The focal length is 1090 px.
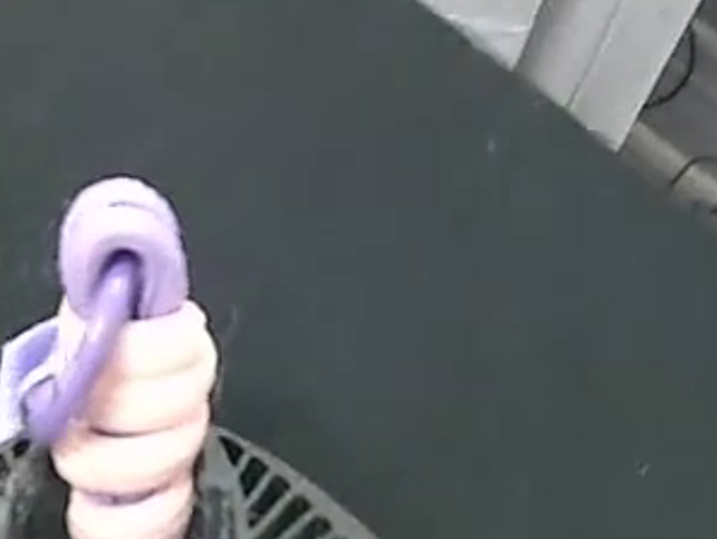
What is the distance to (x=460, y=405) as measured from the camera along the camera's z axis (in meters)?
0.41

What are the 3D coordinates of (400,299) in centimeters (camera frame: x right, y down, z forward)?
(1.5, 1.1, 41.6)

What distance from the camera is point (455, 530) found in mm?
385

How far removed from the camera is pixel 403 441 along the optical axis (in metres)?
0.39

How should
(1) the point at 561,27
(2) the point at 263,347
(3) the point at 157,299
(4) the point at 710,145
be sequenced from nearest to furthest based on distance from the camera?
(3) the point at 157,299, (2) the point at 263,347, (1) the point at 561,27, (4) the point at 710,145

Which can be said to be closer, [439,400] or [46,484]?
[46,484]

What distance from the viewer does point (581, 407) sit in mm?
420

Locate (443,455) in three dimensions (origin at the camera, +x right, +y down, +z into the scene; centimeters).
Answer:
(3.0, 6.6, 39.5)

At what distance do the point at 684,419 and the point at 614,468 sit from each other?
37 mm

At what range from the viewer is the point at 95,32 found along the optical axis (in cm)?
42.3

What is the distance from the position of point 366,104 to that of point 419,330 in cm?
9.8

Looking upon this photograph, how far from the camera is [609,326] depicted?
1.441 feet

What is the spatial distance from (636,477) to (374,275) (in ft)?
0.39

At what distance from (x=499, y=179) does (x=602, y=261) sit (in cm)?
5.1

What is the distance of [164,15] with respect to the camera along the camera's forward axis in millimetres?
437

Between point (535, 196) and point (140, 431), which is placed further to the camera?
point (535, 196)

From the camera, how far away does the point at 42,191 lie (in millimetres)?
388

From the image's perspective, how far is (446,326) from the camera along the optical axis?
16.40 inches

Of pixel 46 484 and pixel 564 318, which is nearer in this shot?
pixel 46 484

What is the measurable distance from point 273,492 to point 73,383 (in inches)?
0.98

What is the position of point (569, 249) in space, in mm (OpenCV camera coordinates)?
(82, -8, 449)

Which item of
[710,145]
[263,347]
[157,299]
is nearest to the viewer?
[157,299]

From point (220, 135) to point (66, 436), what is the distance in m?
0.31
